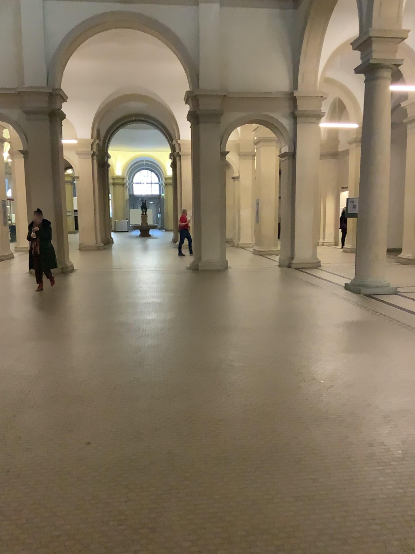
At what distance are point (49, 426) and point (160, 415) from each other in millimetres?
808

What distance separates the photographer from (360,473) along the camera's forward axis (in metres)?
2.74

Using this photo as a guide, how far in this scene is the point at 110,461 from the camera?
289 centimetres

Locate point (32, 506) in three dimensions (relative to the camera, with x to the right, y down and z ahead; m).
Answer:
(-0.94, 1.26, 2.46)

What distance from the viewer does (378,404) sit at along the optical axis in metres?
3.70

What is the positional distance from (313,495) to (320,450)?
51 cm

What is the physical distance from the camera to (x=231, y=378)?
14.1 feet

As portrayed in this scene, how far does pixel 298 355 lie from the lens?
16.1ft

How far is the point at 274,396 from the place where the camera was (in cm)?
389

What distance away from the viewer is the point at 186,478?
270cm

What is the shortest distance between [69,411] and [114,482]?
1.10m

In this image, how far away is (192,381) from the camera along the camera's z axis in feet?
13.9

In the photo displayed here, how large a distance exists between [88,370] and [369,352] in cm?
294

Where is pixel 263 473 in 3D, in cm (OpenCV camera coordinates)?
(34, 121, 274)

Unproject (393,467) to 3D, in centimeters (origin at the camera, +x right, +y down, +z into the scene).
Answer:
(115, 120, 282)

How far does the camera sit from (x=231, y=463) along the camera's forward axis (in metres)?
2.86
